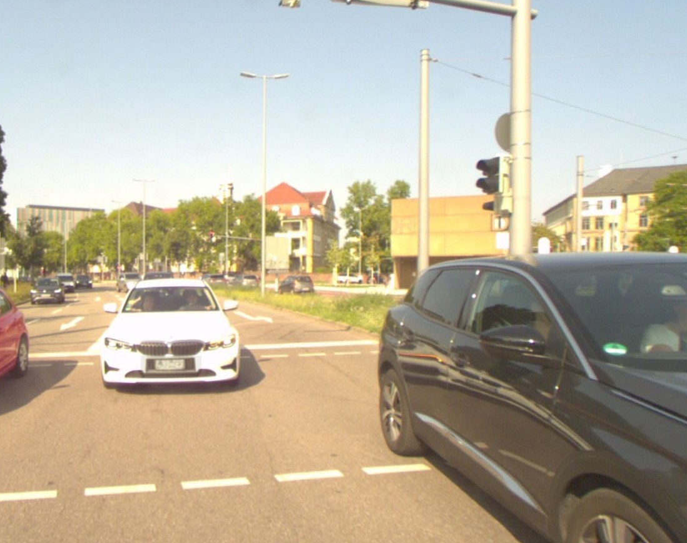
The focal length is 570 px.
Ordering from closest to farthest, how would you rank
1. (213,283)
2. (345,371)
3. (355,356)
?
(345,371) < (355,356) < (213,283)

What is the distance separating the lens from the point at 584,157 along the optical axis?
32.7 metres

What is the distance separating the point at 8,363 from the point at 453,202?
45606 millimetres

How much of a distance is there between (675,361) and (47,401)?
6.32 m

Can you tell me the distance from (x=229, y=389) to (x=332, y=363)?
9.41ft

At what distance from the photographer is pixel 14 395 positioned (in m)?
6.89

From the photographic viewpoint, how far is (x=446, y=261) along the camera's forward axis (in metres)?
53.8

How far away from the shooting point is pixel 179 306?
10.1 metres

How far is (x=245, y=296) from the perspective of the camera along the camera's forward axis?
95.5 ft

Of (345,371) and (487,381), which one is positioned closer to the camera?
(487,381)

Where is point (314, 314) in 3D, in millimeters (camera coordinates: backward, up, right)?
(-19020, -1415, -1125)

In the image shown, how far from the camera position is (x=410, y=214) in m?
50.7

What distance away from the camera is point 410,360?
4414mm

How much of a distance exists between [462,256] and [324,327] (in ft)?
128

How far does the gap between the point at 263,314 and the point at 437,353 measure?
17.7 meters

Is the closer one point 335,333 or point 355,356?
point 355,356

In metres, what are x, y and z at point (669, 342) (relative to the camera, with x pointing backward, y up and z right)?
(-3.95, -0.42, 1.73)

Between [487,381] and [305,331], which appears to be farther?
[305,331]

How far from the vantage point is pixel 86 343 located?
41.6ft

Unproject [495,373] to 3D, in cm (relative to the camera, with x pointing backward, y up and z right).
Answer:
(-327, -52, 71)

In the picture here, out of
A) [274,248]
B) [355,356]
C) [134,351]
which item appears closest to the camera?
[134,351]

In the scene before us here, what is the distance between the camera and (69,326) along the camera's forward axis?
16358 millimetres

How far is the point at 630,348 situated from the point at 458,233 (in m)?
46.5
